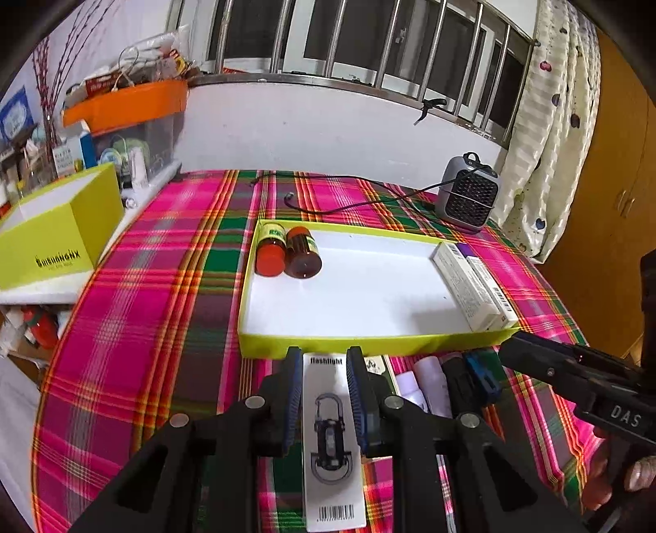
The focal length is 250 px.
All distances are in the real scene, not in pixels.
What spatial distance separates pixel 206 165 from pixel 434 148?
0.678 meters

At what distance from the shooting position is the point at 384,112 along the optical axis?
559 millimetres

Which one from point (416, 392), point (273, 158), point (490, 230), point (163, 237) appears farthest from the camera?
point (273, 158)

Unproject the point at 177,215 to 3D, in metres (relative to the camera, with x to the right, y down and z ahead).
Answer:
(-0.220, -0.108, 0.316)

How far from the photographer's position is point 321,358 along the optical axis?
148mm

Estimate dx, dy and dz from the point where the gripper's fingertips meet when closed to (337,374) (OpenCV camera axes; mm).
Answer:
(7, 17, 12)

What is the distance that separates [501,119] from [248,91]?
89.7 centimetres

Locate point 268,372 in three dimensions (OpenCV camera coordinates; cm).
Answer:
(-4.3, 6.5, 18.1)

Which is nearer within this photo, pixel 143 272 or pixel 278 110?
pixel 143 272

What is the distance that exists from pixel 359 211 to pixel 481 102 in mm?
784

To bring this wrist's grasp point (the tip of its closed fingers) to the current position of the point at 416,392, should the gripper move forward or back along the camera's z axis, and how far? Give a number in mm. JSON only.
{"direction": "forward", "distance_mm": 31}

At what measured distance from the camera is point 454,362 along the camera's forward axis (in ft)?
0.610

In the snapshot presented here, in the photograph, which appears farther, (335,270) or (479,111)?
(479,111)

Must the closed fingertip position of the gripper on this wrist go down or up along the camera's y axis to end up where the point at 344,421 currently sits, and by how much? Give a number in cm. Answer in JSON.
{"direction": "down", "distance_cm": 3.8}

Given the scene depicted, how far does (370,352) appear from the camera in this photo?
19.1cm

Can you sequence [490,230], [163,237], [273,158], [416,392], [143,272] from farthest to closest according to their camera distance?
1. [273,158]
2. [490,230]
3. [163,237]
4. [143,272]
5. [416,392]

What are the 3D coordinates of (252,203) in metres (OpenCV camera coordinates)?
(-0.112, -0.130, 0.363)

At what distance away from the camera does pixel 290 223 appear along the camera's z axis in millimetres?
268

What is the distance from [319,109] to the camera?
1.743ft

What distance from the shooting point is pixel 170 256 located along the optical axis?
9.85 inches

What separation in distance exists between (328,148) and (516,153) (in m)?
0.664

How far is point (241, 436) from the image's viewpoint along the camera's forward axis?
0.062 meters

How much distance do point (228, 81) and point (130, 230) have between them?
45.4 centimetres

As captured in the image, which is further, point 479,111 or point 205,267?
point 479,111

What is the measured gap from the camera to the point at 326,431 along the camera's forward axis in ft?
0.385

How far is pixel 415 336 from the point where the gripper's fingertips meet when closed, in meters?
0.087

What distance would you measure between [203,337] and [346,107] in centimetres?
64.3
